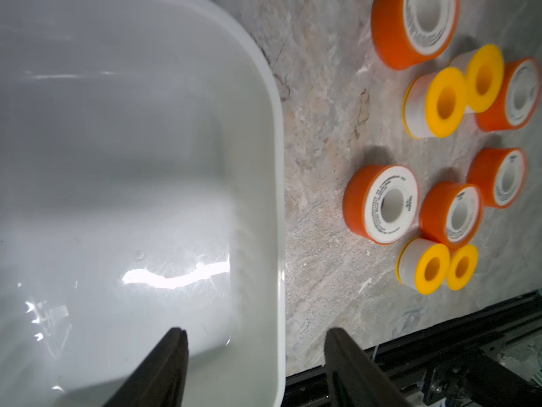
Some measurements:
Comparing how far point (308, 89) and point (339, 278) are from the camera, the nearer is point (308, 89).
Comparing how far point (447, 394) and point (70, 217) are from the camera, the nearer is point (70, 217).
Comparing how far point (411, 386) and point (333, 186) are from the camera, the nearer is point (333, 186).
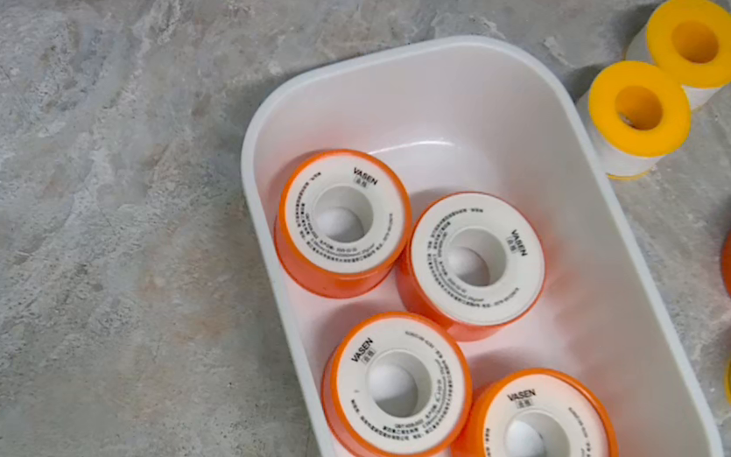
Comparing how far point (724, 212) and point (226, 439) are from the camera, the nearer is point (226, 439).
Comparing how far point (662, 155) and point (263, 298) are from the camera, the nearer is point (263, 298).
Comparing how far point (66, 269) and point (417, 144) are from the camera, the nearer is point (66, 269).
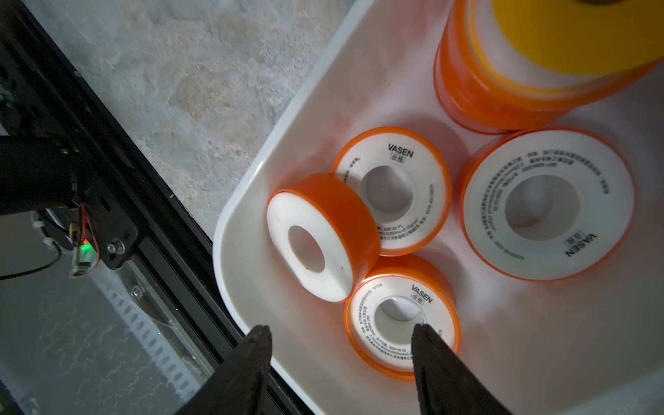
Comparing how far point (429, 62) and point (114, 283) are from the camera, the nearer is point (429, 62).
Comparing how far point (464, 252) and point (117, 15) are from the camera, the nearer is point (464, 252).
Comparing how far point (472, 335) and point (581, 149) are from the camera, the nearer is point (581, 149).
